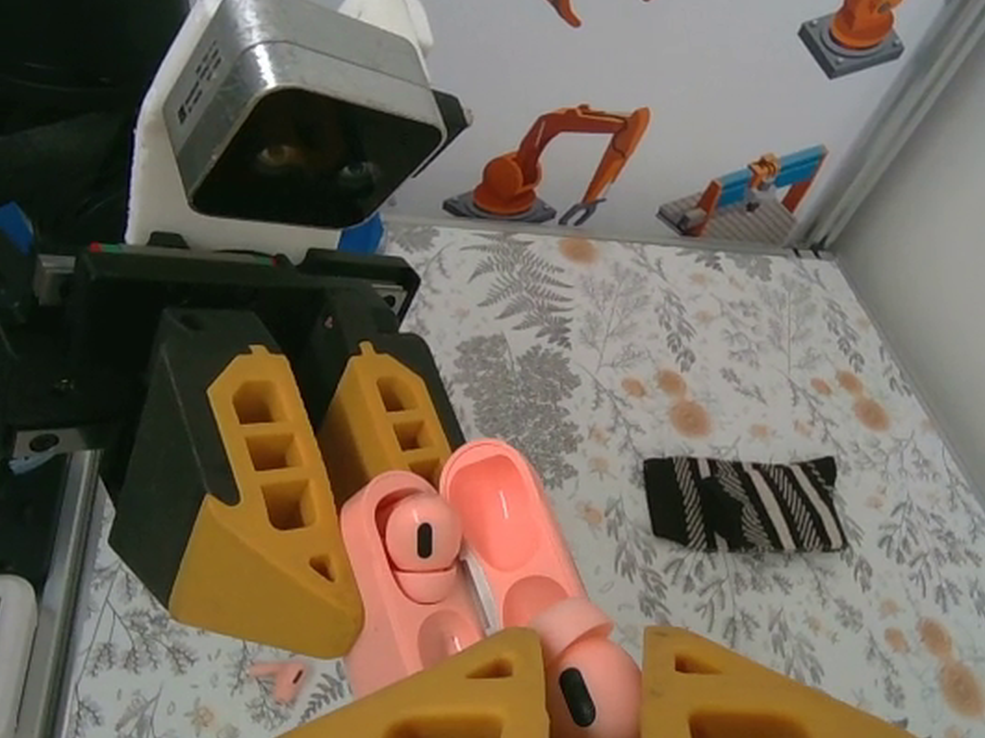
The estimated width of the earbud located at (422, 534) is 0.6 inches.
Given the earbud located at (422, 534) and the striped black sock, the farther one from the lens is the striped black sock.
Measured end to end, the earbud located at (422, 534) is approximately 0.9 inches.
